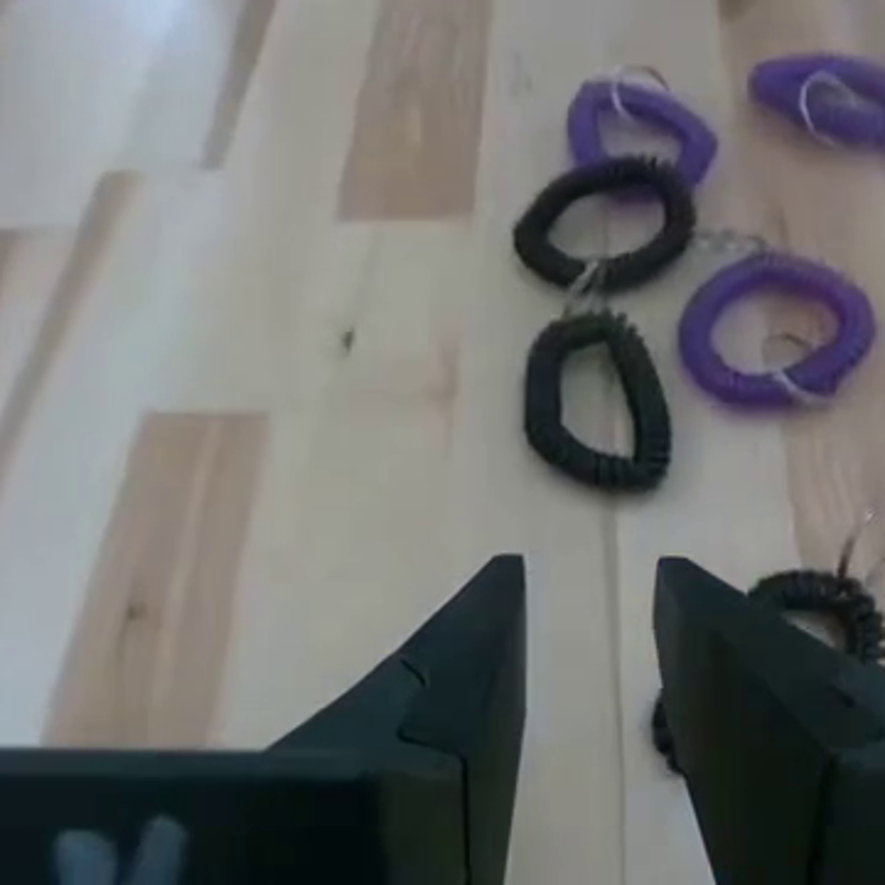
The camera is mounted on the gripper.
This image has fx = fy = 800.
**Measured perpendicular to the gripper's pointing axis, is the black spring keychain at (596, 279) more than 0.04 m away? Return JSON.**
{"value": false}

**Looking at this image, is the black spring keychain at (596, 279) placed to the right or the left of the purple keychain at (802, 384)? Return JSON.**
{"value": "left"}

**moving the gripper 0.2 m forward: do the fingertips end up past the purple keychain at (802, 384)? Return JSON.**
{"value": true}

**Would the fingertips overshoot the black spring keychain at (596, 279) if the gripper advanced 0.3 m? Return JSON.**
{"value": true}

